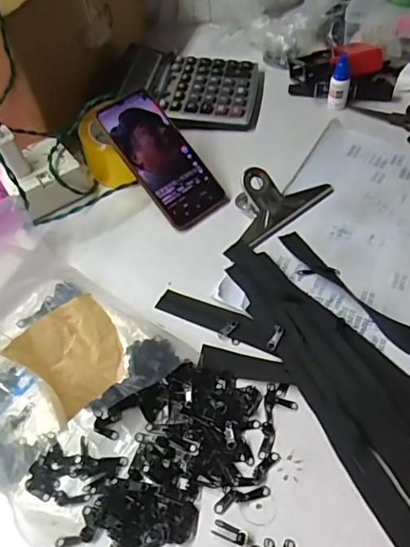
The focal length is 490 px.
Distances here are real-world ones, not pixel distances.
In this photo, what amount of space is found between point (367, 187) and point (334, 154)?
0.193 feet

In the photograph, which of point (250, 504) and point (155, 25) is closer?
point (250, 504)

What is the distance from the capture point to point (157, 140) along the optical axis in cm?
55.4

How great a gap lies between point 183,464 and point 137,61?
23.12 inches

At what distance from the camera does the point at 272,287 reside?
1.535 feet

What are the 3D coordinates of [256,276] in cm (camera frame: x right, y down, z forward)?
(5.1, 0.3, 48.1)

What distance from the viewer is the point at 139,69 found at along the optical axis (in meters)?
0.734

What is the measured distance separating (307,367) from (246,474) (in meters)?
0.100

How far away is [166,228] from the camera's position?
546 mm

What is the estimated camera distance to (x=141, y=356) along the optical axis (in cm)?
43.9

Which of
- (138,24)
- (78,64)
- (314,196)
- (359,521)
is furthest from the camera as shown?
(138,24)

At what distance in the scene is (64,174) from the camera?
558 millimetres

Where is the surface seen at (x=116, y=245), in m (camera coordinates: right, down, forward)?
(-0.097, -0.031, 0.536)

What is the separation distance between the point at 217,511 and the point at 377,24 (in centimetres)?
63.3

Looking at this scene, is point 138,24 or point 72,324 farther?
point 138,24

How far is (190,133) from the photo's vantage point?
644 mm

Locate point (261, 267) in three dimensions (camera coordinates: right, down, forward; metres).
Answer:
(0.056, -0.006, 0.489)

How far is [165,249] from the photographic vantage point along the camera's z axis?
0.536m

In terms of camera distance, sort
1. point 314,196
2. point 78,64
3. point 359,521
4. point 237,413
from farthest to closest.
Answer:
point 78,64 → point 314,196 → point 237,413 → point 359,521

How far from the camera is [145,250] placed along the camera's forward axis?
0.535m

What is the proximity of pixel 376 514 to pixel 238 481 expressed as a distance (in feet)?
0.329

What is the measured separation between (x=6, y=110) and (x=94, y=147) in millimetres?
118

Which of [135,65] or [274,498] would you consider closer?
[274,498]
